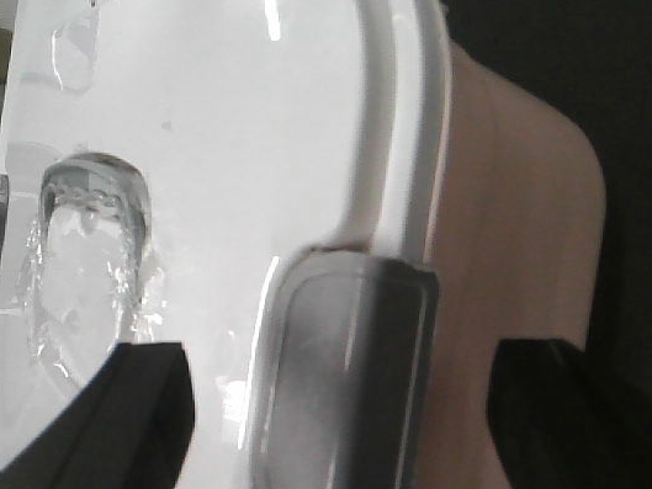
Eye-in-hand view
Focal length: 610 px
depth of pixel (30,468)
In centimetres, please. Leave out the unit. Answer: 7.4
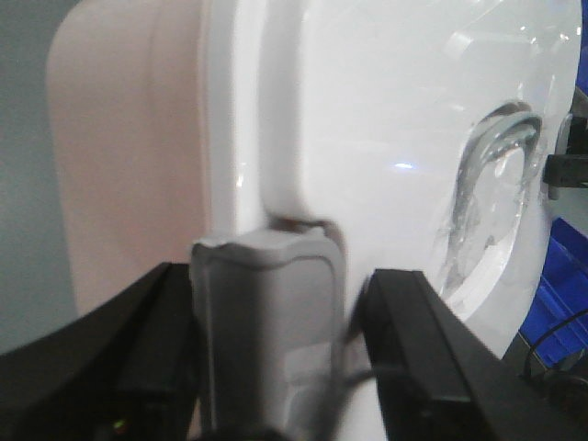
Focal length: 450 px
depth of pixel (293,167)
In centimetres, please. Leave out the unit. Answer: 9.8
